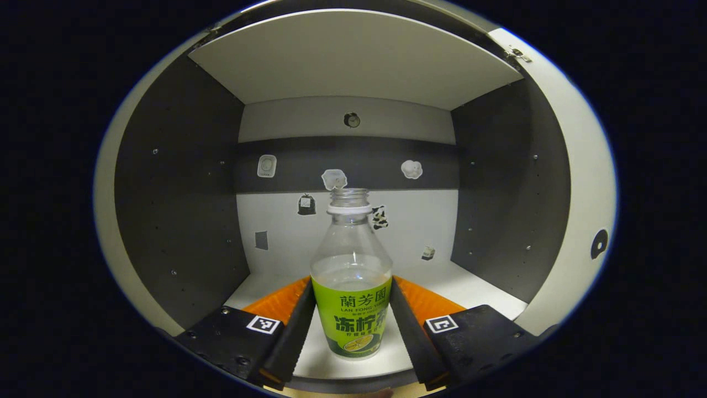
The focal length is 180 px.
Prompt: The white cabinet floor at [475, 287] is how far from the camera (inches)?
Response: 9.6 inches

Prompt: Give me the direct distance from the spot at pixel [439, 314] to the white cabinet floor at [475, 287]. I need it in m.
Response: 0.275 metres

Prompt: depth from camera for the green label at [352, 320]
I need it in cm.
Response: 10.8 centimetres

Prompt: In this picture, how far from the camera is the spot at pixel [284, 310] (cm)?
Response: 8.5 centimetres

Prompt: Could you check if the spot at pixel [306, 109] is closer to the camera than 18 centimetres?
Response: no

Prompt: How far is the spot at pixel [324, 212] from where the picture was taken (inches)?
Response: 13.0 inches

